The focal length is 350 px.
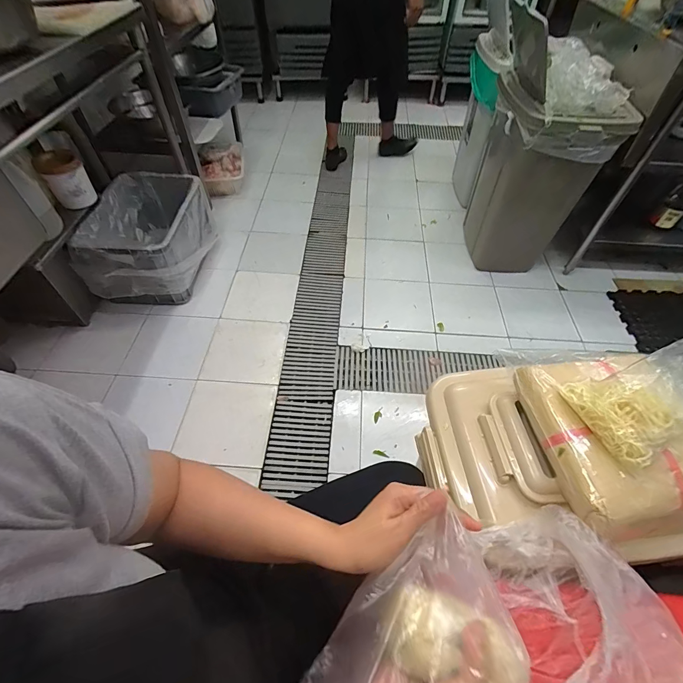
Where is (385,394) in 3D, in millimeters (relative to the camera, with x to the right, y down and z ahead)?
(164, 199, 1303)

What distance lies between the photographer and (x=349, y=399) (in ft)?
4.215

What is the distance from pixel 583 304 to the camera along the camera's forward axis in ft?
5.324

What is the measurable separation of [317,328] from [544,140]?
3.421ft

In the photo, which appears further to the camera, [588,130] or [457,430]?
[588,130]

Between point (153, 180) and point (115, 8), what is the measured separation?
1.972ft

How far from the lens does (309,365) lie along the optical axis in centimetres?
138.2

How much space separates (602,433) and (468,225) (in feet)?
5.374

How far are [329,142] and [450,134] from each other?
2.954 feet

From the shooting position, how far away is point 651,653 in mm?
344

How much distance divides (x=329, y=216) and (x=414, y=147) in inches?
35.97

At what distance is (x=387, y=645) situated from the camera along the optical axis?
273 millimetres

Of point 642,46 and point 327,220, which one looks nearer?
point 642,46

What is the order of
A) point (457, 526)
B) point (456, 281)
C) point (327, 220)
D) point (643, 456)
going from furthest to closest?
point (327, 220)
point (456, 281)
point (643, 456)
point (457, 526)

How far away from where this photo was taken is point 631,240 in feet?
5.499

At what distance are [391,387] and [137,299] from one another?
114.1 cm

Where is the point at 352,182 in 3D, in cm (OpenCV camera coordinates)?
(7.0, -102.0, 224.5)

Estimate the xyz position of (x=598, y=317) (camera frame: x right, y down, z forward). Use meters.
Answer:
(1.161, -0.108, 1.577)

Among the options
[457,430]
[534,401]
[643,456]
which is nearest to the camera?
[643,456]

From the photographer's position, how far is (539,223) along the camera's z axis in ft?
4.996

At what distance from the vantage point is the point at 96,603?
8.32 inches

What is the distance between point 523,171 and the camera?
1.360m

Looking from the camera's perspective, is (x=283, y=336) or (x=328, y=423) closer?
(x=328, y=423)
